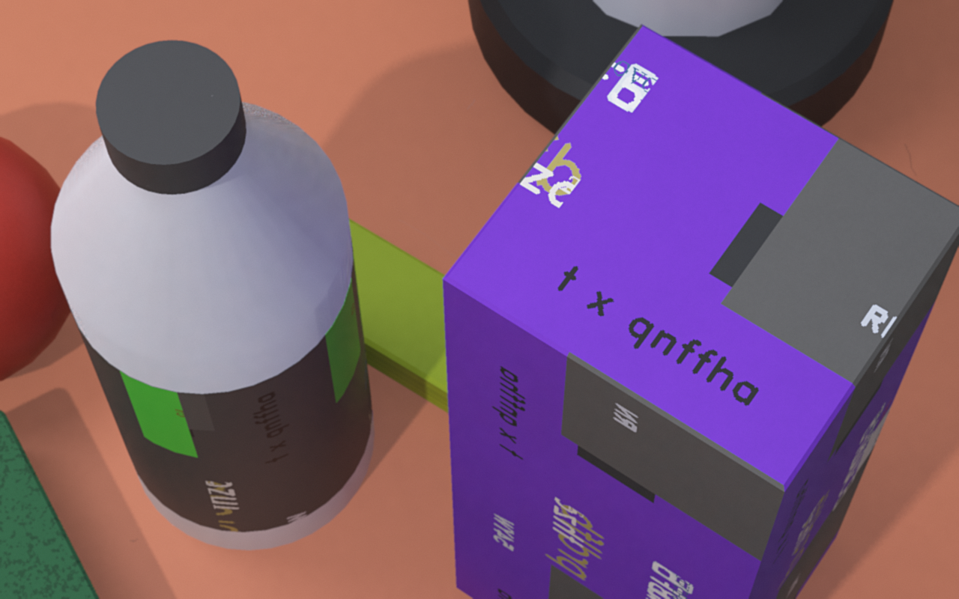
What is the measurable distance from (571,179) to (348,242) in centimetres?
8.7

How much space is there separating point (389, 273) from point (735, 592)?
0.619 feet

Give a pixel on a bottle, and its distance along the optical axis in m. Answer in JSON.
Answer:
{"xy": [218, 301], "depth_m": 0.487}

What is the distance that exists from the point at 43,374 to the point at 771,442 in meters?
0.282

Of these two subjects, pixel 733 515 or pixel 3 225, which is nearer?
pixel 733 515

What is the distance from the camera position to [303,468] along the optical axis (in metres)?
0.570

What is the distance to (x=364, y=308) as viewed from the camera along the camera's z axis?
2.045ft

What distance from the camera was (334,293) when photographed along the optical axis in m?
0.509

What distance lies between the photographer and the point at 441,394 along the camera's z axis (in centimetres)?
61.7

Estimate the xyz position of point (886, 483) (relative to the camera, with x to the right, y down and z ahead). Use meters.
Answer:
(0.114, 0.051, 0.618)

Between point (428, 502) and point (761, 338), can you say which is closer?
point (761, 338)

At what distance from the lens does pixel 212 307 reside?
0.487m

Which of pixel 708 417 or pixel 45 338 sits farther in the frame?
pixel 45 338

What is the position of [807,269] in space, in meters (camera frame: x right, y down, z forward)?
(0.064, -0.006, 0.431)

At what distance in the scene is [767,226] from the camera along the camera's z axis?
1.429 feet

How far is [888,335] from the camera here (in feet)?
1.397

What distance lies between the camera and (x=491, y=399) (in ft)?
1.539

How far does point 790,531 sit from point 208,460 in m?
0.155
